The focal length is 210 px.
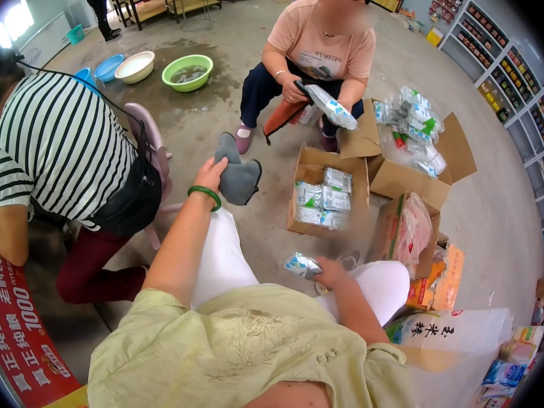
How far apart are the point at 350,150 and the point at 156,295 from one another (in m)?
0.93

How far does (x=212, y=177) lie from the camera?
0.43 meters

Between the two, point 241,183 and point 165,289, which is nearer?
point 165,289

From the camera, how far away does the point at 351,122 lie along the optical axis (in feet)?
1.76

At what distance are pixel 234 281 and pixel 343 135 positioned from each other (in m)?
0.85

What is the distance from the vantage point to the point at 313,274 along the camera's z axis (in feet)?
1.99

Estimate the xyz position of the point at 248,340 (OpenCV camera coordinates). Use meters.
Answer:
(-0.027, 0.172, 0.221)

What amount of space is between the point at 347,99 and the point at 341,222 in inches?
22.41

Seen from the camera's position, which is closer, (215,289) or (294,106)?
(215,289)

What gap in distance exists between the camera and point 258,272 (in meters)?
0.87

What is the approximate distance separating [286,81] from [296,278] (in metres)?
0.78

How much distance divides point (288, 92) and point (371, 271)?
0.57 meters

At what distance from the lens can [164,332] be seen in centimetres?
18.0

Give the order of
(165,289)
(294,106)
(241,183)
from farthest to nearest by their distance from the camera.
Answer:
1. (294,106)
2. (241,183)
3. (165,289)

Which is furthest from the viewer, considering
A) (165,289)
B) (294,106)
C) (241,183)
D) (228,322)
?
(294,106)

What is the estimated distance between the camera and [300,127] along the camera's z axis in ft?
3.70

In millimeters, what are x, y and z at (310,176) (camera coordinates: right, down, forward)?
(196, -141, 1046)

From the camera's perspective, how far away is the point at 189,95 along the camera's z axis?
44.80 inches

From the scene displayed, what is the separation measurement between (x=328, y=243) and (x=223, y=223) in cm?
63.8

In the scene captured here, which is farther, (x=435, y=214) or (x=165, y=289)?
(x=435, y=214)

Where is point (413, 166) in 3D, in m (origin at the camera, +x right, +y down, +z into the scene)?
(0.724, -0.188, 0.877)

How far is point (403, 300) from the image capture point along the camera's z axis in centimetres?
44.8

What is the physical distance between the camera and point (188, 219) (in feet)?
1.25
